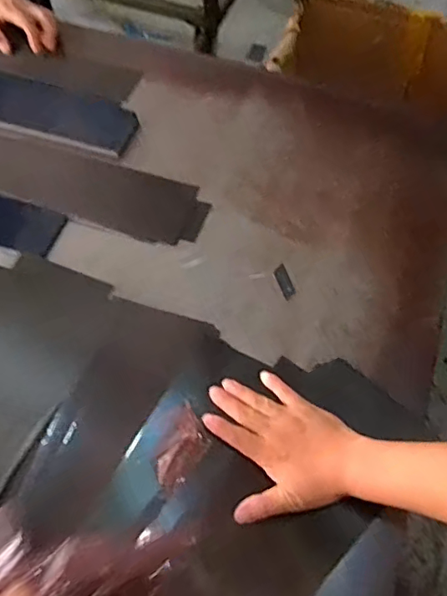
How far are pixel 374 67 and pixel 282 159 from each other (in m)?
0.605

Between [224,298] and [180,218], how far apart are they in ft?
0.438

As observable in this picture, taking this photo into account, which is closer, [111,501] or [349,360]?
[111,501]

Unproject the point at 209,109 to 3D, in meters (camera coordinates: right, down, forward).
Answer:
(-0.019, -0.269, 0.783)

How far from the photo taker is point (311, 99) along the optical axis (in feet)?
2.568

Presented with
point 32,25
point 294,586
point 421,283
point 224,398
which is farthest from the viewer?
point 32,25

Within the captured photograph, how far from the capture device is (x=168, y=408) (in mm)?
576

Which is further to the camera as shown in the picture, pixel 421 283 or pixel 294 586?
pixel 421 283

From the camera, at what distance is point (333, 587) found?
510 mm

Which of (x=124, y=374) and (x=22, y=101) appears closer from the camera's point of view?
(x=124, y=374)

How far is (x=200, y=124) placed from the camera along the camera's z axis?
77.0 centimetres

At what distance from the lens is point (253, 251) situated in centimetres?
67.4

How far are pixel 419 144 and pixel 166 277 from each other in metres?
0.388

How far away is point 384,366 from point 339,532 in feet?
0.588

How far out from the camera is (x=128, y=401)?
59.1 centimetres

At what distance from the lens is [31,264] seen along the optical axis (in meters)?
0.688

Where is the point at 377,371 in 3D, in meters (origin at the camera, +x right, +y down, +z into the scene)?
(0.171, 0.081, 0.599)

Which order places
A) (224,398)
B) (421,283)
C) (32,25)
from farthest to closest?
(32,25)
(421,283)
(224,398)

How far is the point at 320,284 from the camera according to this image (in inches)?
25.60

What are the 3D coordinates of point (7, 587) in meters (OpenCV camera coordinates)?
(-0.157, 0.212, 0.432)

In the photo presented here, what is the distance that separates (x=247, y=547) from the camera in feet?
1.712

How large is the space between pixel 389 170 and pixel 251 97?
0.227 m

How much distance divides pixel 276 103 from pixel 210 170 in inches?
5.93
